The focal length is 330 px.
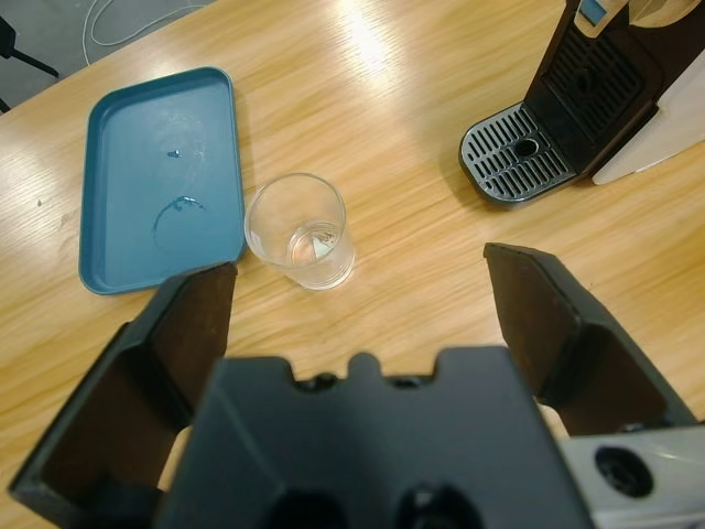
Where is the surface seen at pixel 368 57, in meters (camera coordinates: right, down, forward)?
(0.009, -0.244, 0.350)

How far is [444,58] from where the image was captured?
339 millimetres

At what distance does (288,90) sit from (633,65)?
11.85 inches

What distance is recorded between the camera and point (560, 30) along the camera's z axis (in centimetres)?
22.1

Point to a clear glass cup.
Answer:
(300,231)

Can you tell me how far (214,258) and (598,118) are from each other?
332 millimetres

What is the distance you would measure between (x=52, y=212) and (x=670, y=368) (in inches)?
23.72

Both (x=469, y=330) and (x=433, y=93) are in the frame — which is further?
(x=433, y=93)

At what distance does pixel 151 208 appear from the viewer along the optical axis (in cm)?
33.5

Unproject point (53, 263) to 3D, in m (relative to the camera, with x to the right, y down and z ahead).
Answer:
(-0.317, -0.022, 0.334)

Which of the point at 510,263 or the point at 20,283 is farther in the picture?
the point at 20,283

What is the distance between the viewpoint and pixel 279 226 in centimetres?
29.5

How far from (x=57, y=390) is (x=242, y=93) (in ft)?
1.150

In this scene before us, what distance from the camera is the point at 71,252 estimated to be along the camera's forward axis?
334 mm

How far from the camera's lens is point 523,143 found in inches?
11.07

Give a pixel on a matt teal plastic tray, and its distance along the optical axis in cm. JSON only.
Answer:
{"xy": [160, 177], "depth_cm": 34.2}

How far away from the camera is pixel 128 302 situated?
0.314m

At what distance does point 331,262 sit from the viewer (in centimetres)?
24.7

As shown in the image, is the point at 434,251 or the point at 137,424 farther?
the point at 434,251
